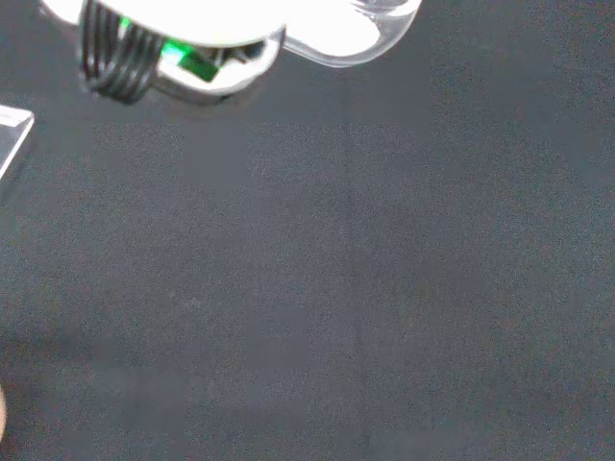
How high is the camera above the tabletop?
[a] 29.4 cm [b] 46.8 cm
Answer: a
